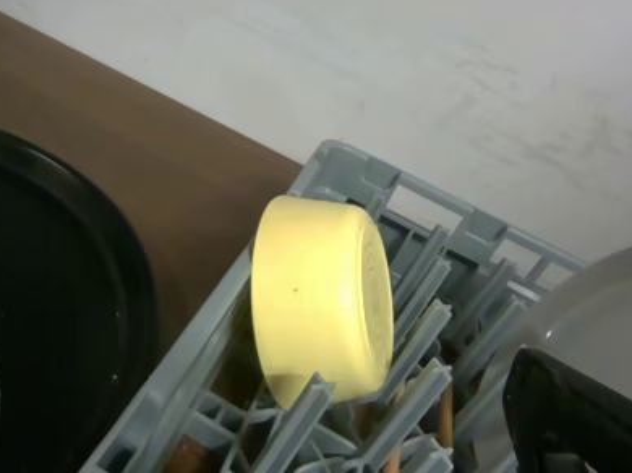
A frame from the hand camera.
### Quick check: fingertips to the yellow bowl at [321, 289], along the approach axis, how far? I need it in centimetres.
The axial distance from the jaws to the yellow bowl at [321, 289] is 12.9 centimetres.

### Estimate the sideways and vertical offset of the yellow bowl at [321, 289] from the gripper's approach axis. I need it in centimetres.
In the gripper frame, pointing the fingers straight at the yellow bowl at [321, 289] calls for a shift of 3.5 centimetres right and 7.6 centimetres down.

